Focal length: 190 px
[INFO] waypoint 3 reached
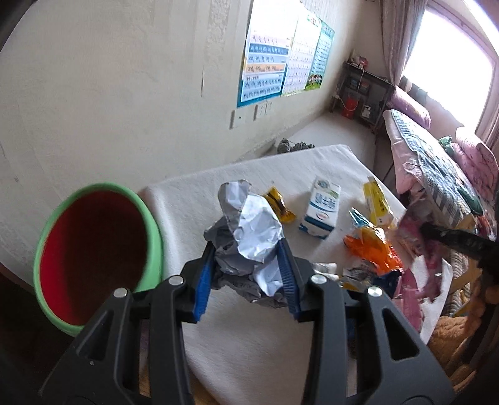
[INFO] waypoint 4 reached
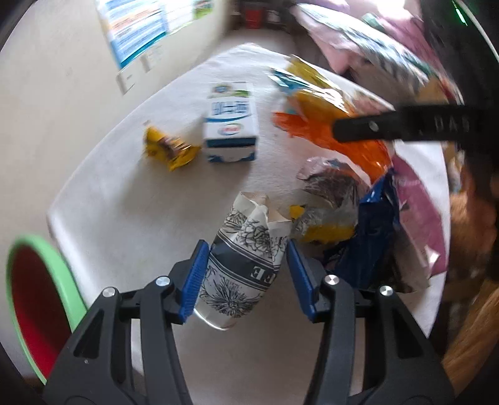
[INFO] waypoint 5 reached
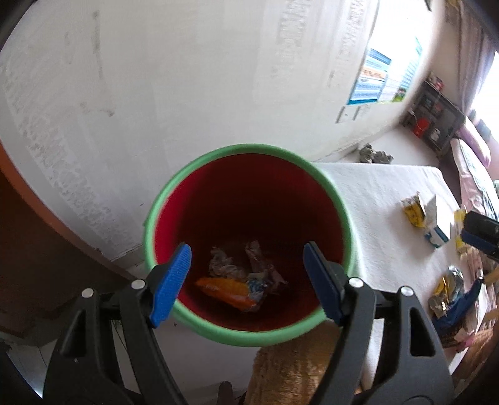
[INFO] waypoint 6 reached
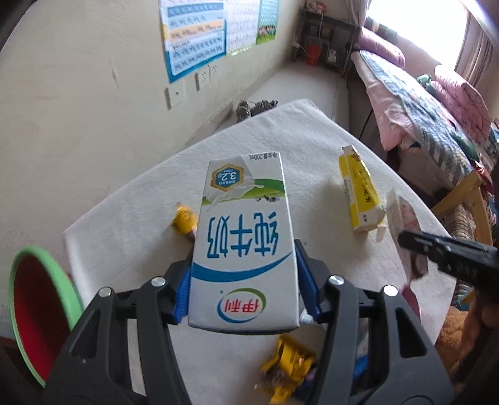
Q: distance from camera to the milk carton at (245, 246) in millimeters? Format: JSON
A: {"answer_mm": 90}
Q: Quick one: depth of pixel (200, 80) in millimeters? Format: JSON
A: {"answer_mm": 680}
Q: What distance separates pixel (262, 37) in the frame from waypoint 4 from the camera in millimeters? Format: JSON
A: {"answer_mm": 1517}
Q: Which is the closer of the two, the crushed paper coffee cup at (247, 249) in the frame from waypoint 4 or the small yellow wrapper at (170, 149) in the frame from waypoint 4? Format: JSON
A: {"answer": "crushed paper coffee cup"}
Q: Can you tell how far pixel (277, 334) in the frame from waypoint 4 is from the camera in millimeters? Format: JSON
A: {"answer_mm": 130}
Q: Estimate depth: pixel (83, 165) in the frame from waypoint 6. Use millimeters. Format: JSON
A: {"answer_mm": 357}
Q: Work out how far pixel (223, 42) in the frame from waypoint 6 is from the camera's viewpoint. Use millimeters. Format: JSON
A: {"answer_mm": 664}
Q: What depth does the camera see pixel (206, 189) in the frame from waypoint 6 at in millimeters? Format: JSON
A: {"answer_mm": 116}
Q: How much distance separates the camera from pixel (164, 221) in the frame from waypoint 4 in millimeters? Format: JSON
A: {"answer_mm": 171}
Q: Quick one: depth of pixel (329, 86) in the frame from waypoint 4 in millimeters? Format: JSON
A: {"answer_mm": 202}
